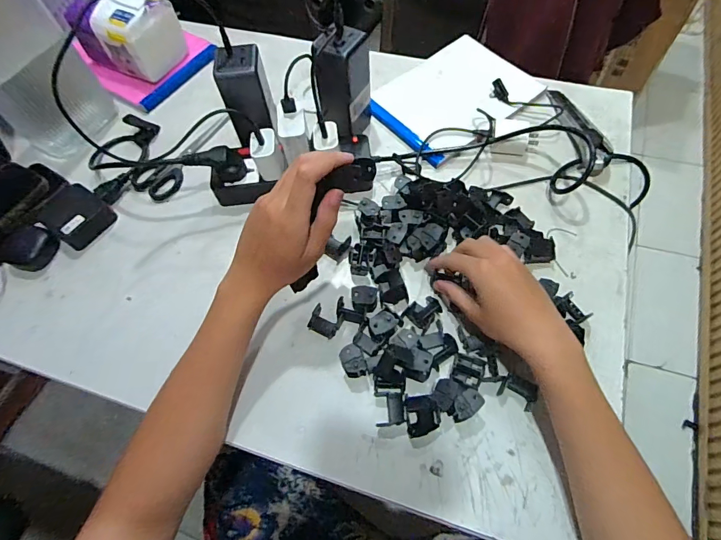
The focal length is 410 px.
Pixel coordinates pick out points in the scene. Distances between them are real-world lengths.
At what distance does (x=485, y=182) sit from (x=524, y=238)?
0.117m

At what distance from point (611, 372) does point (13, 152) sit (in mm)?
849

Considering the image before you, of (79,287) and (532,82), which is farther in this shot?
(532,82)

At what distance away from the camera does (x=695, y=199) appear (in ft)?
4.933

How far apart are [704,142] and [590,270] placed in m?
1.722

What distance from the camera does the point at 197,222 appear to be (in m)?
0.524

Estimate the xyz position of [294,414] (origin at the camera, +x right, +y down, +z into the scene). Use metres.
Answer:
(-0.066, 0.145, 0.409)

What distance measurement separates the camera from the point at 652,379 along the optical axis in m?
1.209

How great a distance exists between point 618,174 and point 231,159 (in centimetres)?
49.8

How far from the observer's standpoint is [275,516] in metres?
0.559

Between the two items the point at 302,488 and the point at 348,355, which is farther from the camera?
the point at 302,488

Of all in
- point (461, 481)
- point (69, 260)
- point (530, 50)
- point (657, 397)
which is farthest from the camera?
point (657, 397)

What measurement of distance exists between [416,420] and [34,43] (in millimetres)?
642

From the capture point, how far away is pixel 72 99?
56.6 centimetres

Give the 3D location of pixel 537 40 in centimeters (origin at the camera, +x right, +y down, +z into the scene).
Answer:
(31.4, -40.8, 72.4)

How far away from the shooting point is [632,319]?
52.96 inches

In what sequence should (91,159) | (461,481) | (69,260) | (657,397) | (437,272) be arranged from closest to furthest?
1. (461,481)
2. (437,272)
3. (69,260)
4. (91,159)
5. (657,397)

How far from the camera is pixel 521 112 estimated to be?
58.7cm

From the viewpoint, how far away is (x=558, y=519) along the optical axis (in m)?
0.356

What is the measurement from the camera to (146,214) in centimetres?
54.6

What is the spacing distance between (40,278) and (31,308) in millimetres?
37

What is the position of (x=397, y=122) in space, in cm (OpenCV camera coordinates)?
(5.3, -21.0, 58.1)

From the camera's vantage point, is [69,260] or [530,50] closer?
[69,260]
